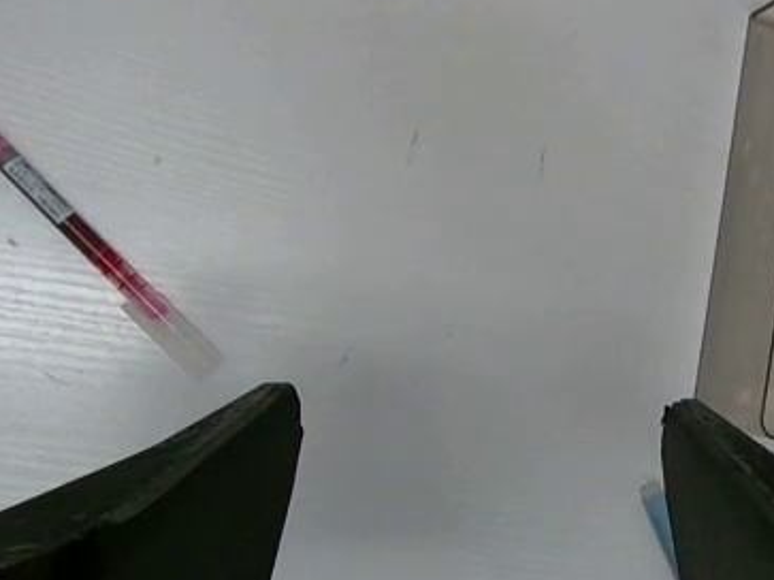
you're the gripper. is the pink pen located at 148,305 less than 0.2 m from your fingertips? Yes or no? No.
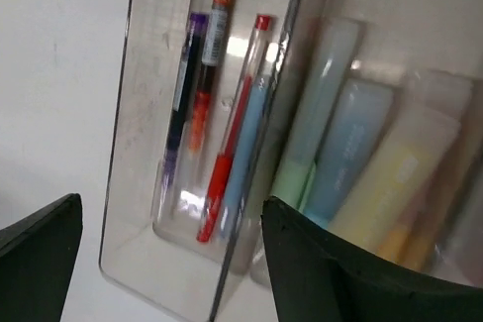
you're the gripper. is the pale blue pen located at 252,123 less than 0.2 m from your fingertips? Yes or no? Yes.
